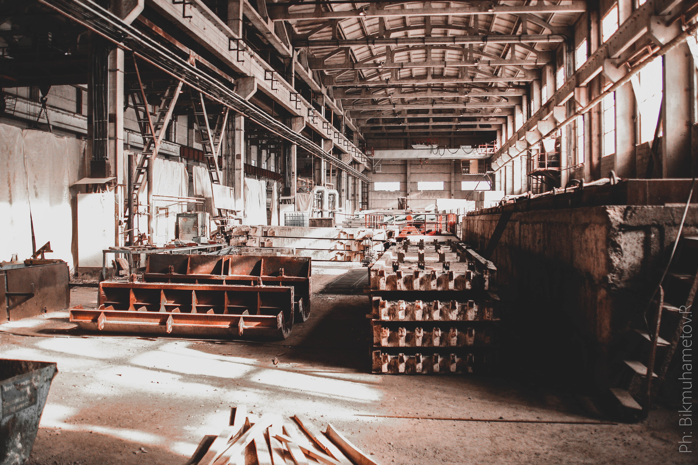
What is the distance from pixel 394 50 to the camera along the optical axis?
1811 centimetres

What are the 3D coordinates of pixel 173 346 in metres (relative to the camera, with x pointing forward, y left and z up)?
(5.20, 2.38, -1.56)

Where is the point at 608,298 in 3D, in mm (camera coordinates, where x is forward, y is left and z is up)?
(3354, -2274, -576)

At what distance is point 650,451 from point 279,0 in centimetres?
1688

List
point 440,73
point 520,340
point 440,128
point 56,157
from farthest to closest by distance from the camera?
point 440,128 > point 440,73 > point 56,157 > point 520,340

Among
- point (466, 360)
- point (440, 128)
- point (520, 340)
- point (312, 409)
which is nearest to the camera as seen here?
point (312, 409)

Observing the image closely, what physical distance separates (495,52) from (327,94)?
985 centimetres

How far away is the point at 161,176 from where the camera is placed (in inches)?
529

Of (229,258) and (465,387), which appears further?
(229,258)

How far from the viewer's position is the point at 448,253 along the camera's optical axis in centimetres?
702

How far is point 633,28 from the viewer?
8.63m

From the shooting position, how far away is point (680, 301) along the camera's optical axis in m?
3.16

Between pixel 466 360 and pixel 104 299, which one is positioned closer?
pixel 466 360

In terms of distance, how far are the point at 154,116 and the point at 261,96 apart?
5066 millimetres

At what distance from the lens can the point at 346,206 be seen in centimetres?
3172

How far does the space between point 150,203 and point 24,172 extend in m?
2.92

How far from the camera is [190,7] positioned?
10.5 m

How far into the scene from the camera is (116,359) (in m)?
4.66

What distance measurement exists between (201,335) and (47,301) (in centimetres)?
352

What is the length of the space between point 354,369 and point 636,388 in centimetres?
268

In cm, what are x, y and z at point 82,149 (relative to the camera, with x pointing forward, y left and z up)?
(1024, 712, 223)

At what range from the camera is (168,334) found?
5566 mm

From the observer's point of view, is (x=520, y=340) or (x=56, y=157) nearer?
(x=520, y=340)
